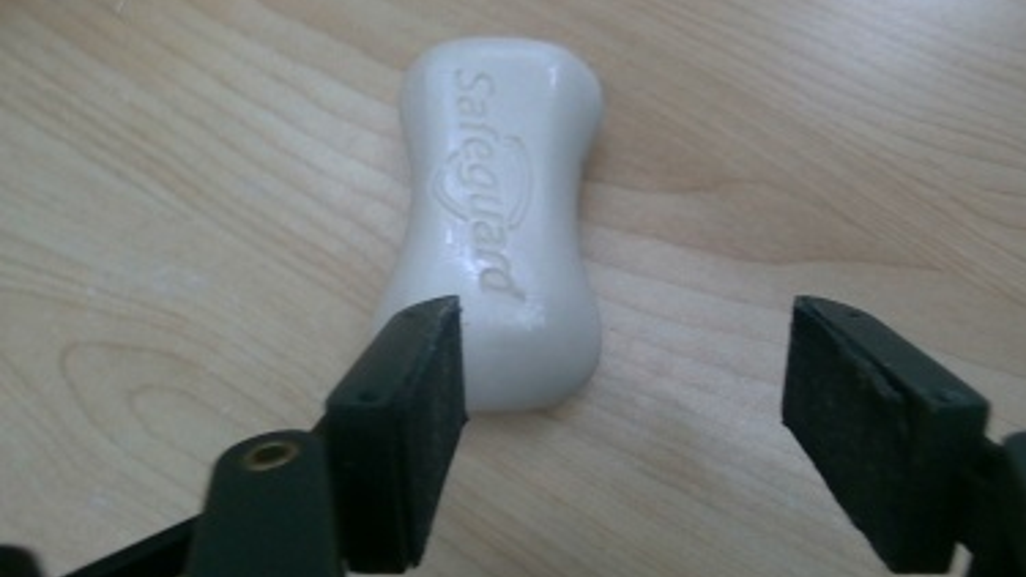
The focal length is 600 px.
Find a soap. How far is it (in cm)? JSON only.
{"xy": [502, 214], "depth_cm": 12.7}
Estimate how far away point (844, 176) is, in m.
0.165
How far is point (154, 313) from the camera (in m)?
0.151
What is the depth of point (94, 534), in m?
0.137
